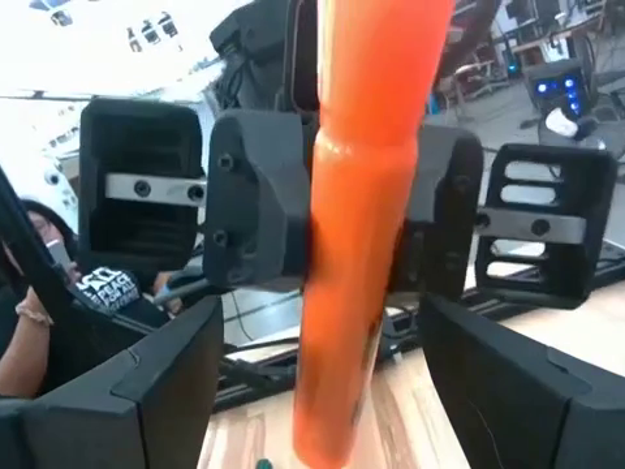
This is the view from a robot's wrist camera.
Estimate the true distance between pixel (429, 151) and pixel (117, 163).
1: 8 centimeters
2: 11 centimeters
3: 23 centimeters
4: 16 centimeters

2

Need depth of pixel (328, 352) from the camera.
1: 8 centimeters
2: 4 centimeters
3: 6 centimeters
4: 3 centimeters

1

Who is nearer to the camera, pixel (332, 291) or pixel (429, 151)?
1: pixel (332, 291)
2: pixel (429, 151)

1

Find out if pixel (117, 163) is farther than 6 centimeters from the camera
1: No
2: Yes

2

I want to know how far pixel (501, 433) is from pixel (272, 403).
1: 56 centimeters
2: 118 centimeters

1

What's the depth of pixel (272, 403) in this frame?
1: 37 centimeters
2: 14 centimeters
3: 23 centimeters
4: 59 centimeters

4

